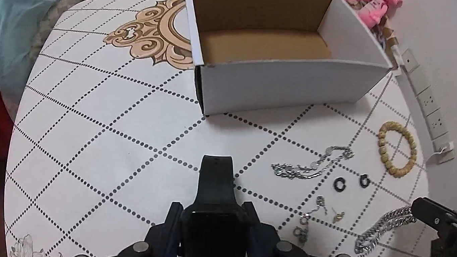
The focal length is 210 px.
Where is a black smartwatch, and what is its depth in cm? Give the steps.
Position in the image: (213, 223)
Edges: (182, 214), (245, 214)
Size in pixels = 245 − 182 = 63 px
Actual size ≈ 3.1 cm
Distance from the camera = focal length × actual size ÷ size in pixels = 210 × 3.1 ÷ 63 = 10.3 cm
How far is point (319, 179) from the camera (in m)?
0.170
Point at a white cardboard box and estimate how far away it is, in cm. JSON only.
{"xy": [268, 44], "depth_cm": 21.3}
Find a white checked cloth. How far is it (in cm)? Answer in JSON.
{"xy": [111, 139], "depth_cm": 18.2}
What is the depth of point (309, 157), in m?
0.175
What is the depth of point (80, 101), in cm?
19.6
